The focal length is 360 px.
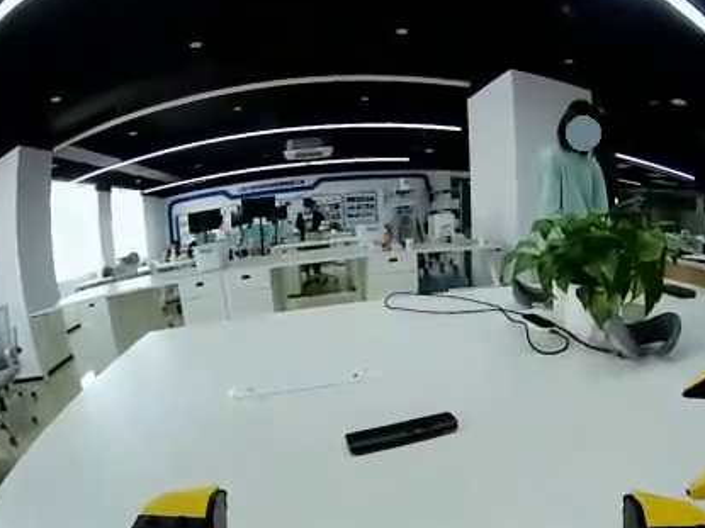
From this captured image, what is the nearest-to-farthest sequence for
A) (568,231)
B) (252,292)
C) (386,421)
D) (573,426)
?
(573,426)
(386,421)
(568,231)
(252,292)

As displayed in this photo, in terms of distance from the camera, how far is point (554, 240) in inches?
27.82

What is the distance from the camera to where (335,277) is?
14.214 feet

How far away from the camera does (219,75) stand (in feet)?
9.88

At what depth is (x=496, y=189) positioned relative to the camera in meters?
3.12

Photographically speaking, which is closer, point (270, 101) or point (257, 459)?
point (257, 459)

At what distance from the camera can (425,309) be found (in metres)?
1.02

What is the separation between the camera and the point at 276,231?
4978mm

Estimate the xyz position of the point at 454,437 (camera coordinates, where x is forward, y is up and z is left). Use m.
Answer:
(0.406, -0.221, -0.125)

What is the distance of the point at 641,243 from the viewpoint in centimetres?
52.9

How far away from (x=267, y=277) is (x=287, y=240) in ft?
8.12

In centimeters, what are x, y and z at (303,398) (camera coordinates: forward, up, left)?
(55.8, -21.5, 8.7)

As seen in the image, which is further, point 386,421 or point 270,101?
point 270,101

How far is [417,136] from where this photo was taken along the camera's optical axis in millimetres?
5334

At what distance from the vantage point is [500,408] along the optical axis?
0.46 meters

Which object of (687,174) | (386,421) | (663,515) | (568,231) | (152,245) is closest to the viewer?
(663,515)

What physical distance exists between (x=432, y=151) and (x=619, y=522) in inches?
220.98

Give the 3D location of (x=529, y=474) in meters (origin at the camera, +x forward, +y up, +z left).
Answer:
(0.306, -0.229, -0.185)

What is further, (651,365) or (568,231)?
(568,231)

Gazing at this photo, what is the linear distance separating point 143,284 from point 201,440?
2657mm

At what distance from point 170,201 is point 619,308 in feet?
20.61

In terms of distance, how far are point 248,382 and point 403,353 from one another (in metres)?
0.32

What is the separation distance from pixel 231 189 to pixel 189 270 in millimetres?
2972
